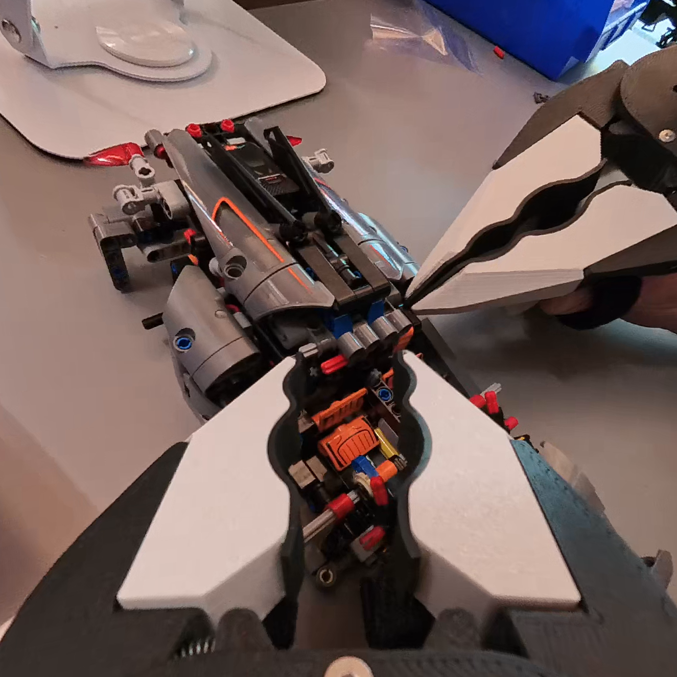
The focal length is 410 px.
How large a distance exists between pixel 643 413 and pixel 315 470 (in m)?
0.209

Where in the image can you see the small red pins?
(492,402)

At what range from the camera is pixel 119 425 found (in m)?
0.169

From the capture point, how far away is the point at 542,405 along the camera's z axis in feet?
0.727

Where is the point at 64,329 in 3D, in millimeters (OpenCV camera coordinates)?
(-121, -1, 190)

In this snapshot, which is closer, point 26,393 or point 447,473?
point 447,473

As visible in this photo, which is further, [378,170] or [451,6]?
[451,6]

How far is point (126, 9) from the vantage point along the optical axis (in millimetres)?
349

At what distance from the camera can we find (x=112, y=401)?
6.87 inches

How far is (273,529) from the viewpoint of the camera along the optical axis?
0.225 feet

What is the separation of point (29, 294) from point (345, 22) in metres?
0.400

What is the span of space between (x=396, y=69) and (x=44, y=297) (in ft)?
1.186

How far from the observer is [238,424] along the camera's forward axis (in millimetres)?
97

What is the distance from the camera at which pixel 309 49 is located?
0.397 metres

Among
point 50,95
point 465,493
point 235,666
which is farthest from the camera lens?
point 50,95

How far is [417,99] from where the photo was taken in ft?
1.285

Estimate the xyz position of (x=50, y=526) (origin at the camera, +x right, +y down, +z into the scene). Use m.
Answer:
(-0.103, 0.069, 0.142)

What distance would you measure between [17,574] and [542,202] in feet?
0.791
